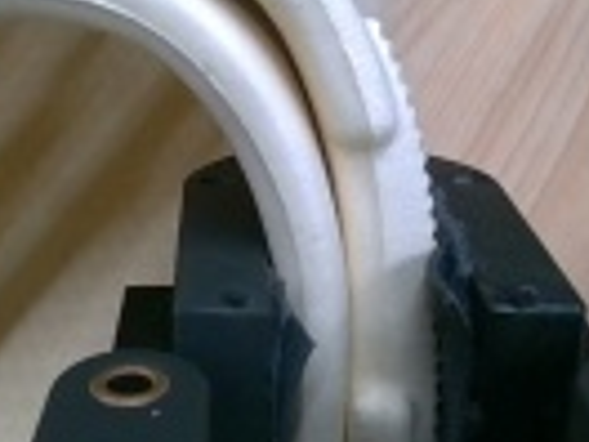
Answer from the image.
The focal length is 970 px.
**What depth would a depth sensor at the camera report for the point at (283, 256)? Answer in mm.**
90

**I need to know if the point at (283, 127) is closer than 38mm to the camera. Yes or no?**
no

**Would you say the point at (524, 11) or the point at (216, 252) is farther from the camera?**
point at (524, 11)

**Let me know the depth of the point at (359, 221). Answer in mm.**
90

**Compute the depth of the point at (176, 412) in camera coordinates. Answer in mm.**
72

**Distance of the point at (220, 252) from the lens? Answer in mm.**
91

